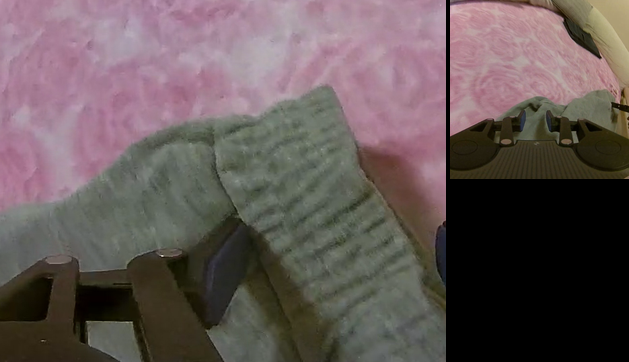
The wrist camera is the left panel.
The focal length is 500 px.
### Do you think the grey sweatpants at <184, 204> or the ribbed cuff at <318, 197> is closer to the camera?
ribbed cuff

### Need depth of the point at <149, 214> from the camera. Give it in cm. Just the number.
19.8

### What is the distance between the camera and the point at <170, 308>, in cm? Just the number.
8.2

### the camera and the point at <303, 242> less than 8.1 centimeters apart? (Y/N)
N

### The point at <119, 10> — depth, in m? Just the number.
0.398

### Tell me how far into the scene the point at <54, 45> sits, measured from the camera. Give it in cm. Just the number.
42.4

